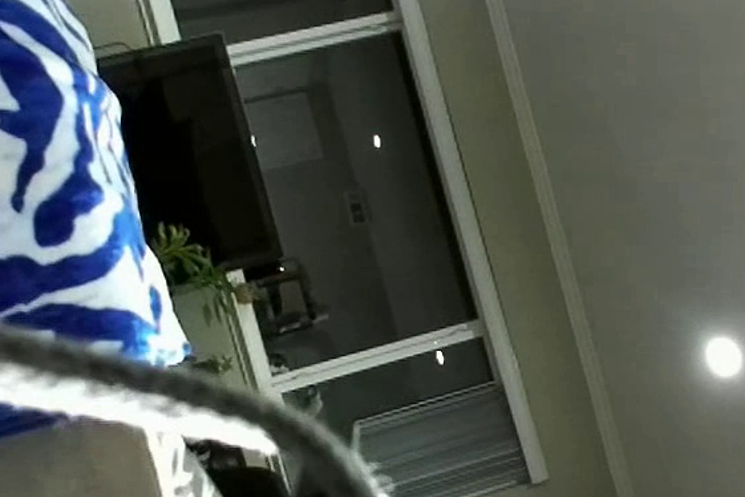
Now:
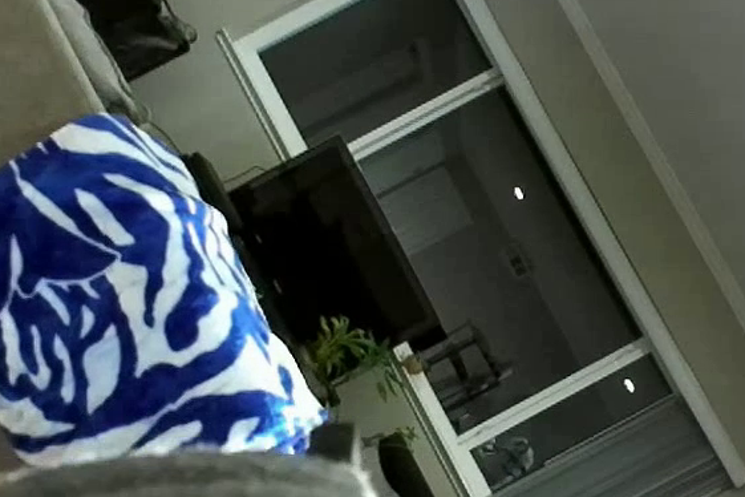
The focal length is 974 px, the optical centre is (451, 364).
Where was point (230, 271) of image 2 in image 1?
[117, 168]
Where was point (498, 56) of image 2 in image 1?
[403, 1]
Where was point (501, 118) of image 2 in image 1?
[384, 63]
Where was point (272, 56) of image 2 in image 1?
out of view
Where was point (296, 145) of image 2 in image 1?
[169, 31]
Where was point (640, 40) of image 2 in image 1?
[547, 28]
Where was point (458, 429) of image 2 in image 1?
[274, 370]
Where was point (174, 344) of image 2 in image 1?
[41, 238]
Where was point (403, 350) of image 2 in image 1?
[236, 276]
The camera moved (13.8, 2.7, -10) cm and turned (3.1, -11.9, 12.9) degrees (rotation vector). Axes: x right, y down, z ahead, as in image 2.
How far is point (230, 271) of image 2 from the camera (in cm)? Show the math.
Match in image 1: (117, 168)
Lens distortion: small
Corrected for the turn = (117, 168) rotated by (-3.1, 11.9, -12.9) degrees = (304, 283)
Disparity in x = 304 - 230 = 74 px
Pixels from centre = 304 - 451 = -147 px
Depth = (focal length * move right - pixels from centre * move ahead) / disparity = (974 * 13.8 - (-147) * (-10)) / 74 = (13441.2 - 1470) / 74 = 11971.2 / 74 = 161.8 cm
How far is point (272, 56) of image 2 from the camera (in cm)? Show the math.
Match in image 1: out of view, so can't triangulate
Depth ~ 477.8 cm
